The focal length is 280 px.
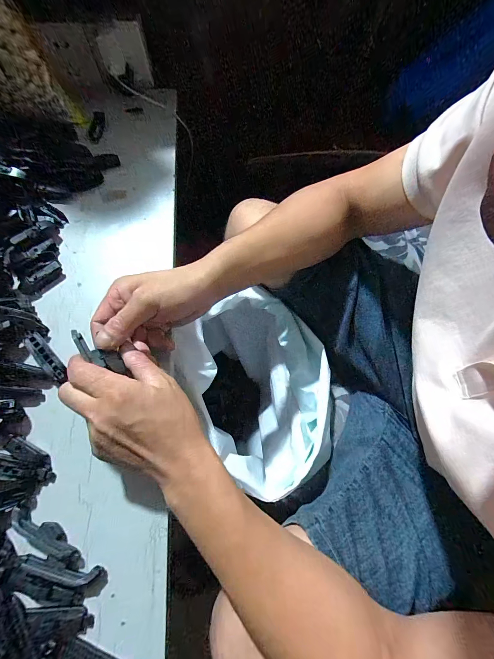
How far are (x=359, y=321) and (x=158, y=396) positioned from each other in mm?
327

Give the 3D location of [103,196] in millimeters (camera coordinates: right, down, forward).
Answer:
(-211, -196, 419)

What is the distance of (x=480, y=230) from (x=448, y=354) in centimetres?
11.2

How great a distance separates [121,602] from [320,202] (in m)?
0.473

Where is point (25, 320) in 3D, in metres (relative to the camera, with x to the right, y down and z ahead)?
(-0.255, -0.010, 0.327)

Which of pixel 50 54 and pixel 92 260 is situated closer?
pixel 92 260

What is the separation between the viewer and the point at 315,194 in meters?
0.372

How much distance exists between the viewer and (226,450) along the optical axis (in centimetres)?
39.9

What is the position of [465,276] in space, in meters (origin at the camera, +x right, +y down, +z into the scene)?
(0.195, -0.048, 0.255)

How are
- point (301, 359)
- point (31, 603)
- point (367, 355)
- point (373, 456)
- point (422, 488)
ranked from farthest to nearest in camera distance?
point (301, 359), point (367, 355), point (373, 456), point (422, 488), point (31, 603)

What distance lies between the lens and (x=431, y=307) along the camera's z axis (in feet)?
0.934

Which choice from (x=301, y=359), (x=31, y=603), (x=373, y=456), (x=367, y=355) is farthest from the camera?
(x=301, y=359)

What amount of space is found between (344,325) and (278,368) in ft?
0.611

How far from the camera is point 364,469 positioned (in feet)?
1.287

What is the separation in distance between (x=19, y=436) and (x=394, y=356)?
19.06 inches

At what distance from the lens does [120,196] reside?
0.422 metres

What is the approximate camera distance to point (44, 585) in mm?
252

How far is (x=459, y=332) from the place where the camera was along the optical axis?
0.866ft

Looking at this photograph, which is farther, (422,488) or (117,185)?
(117,185)

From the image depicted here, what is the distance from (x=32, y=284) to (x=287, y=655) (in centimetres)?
44.4

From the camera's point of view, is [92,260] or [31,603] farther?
[92,260]

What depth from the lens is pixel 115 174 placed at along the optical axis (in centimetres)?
43.0

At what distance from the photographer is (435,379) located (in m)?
0.279
